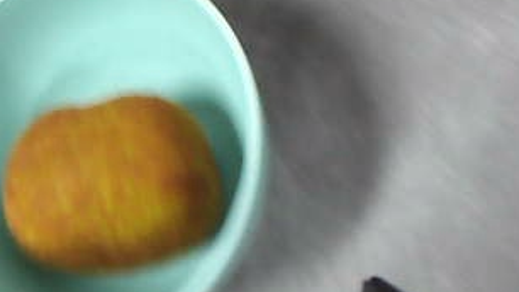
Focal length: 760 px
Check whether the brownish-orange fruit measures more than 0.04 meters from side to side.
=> yep
